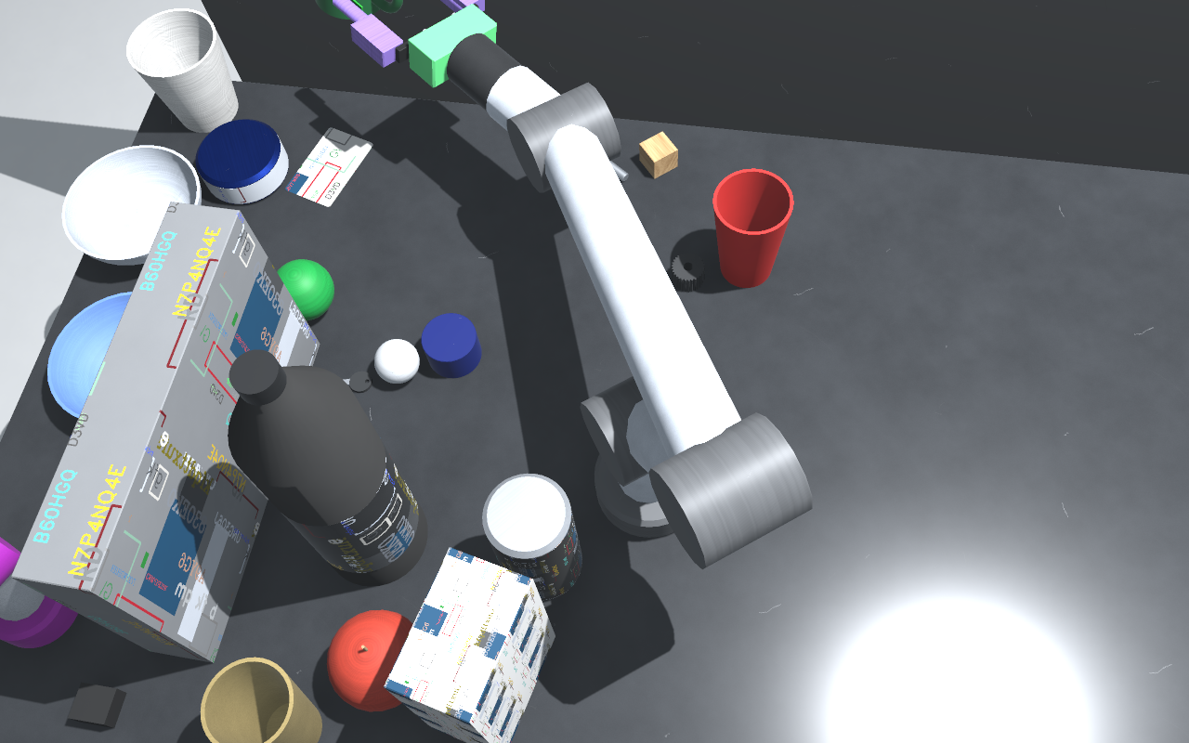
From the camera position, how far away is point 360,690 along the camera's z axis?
0.824m

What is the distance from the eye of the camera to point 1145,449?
93.4 cm

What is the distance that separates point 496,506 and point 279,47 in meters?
0.763

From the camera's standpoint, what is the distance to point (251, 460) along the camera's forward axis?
0.708 meters

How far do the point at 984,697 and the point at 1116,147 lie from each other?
68.1cm

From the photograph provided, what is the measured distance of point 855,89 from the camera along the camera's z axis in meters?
1.215

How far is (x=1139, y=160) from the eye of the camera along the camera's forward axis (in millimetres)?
1237

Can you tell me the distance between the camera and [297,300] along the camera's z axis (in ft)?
3.272

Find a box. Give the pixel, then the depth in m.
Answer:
(474, 651), 0.727 m

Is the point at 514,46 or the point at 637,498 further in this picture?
the point at 514,46

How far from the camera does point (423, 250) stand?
106.9 cm

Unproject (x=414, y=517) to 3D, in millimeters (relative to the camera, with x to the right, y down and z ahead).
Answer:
(-144, 117, 891)

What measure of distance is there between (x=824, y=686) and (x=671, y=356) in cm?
31.6

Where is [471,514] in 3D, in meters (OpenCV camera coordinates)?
(-0.105, 0.121, 0.945)

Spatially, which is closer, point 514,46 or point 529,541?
point 529,541

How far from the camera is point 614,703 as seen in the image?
867 millimetres

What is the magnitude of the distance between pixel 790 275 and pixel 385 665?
0.501 metres

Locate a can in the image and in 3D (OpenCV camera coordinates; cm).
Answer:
(534, 532), at (-4.4, 11.7, 80.6)

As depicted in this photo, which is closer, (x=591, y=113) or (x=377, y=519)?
(x=377, y=519)
